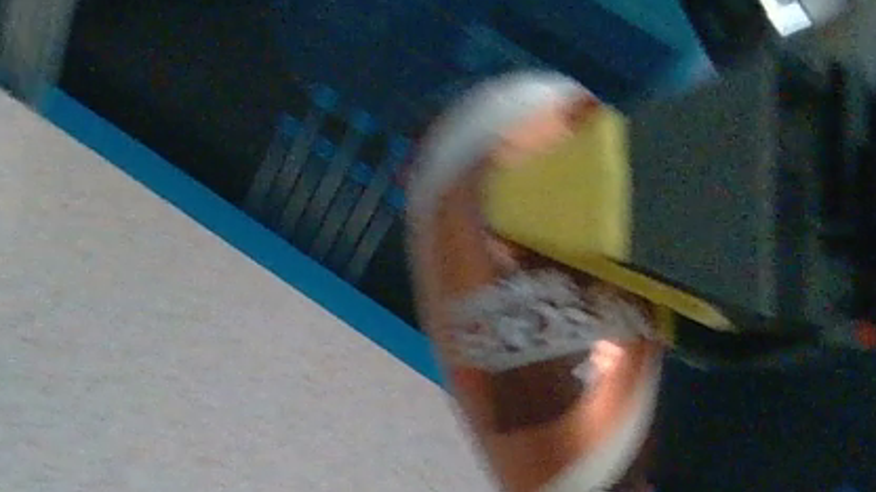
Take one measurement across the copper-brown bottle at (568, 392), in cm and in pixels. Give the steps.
Real span ≈ 5.1 cm
Endpoints: (466, 420), (657, 369)
Apparent span = √((657 − 466)² + (420 − 369)²) = 198 px
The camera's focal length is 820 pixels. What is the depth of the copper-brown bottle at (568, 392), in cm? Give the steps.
Distance = focal length × real span / apparent span = 820 × 5.1 / 198 = 21.1 cm
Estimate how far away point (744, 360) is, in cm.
23.2
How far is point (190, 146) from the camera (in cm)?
74.1
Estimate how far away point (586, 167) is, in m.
0.191
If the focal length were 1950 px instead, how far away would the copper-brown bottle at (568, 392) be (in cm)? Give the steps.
Distance = focal length × real span / apparent span = 1950 × 5.1 / 198 = 50.2 cm
